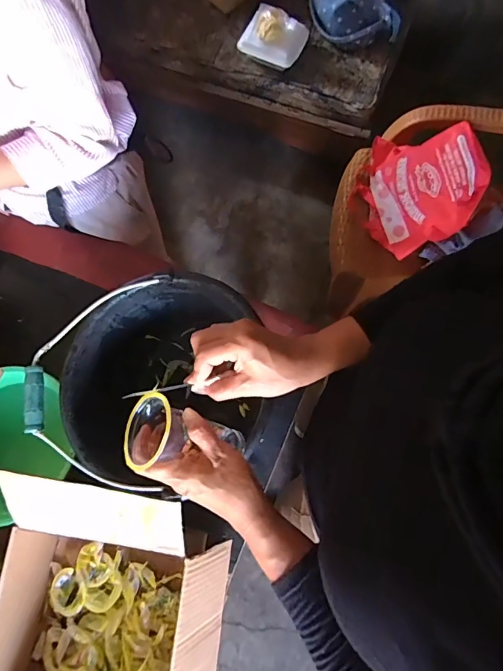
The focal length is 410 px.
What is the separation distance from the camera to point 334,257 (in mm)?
1268

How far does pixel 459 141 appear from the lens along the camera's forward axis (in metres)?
0.979

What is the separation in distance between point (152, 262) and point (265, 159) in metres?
0.837

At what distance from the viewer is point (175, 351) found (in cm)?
67.4

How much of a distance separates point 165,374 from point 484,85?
1711 millimetres

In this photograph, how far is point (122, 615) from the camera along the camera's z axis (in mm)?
648

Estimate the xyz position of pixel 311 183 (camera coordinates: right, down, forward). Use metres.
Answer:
(0.229, -0.578, 1.504)

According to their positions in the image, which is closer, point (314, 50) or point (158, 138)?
point (314, 50)

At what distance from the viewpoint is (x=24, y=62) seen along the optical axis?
19.16 inches

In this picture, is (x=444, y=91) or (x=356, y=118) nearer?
(x=356, y=118)

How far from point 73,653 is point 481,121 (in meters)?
1.460

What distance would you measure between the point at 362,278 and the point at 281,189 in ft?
1.920

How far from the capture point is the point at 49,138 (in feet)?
1.816

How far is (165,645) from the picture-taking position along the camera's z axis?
63.8 centimetres

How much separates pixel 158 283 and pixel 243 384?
0.225 m

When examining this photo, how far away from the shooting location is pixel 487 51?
1397 millimetres

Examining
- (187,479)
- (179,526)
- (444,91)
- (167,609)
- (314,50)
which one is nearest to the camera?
(187,479)

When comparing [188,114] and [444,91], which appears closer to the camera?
[188,114]

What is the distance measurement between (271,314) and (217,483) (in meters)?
0.413

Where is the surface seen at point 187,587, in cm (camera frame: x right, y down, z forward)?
(-8.3, 33.1, 56.7)

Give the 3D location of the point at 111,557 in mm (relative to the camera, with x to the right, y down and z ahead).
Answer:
(-217, 344, 675)

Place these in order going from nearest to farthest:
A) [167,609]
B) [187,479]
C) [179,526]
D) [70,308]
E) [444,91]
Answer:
1. [187,479]
2. [179,526]
3. [167,609]
4. [70,308]
5. [444,91]

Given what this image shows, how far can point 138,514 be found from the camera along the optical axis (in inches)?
20.31
